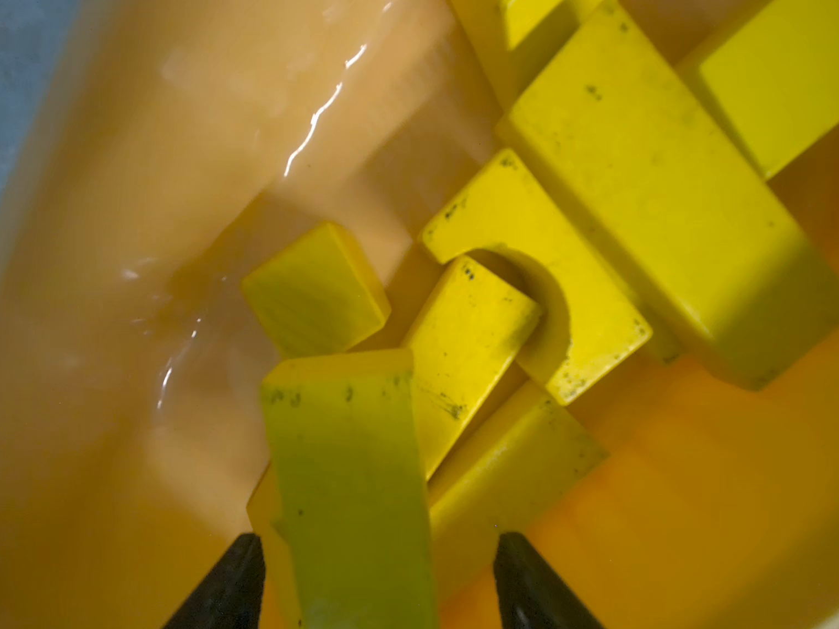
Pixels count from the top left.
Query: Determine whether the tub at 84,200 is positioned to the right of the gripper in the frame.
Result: No.
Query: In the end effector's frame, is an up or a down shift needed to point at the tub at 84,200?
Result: Up.
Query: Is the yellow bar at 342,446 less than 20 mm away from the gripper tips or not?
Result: No.
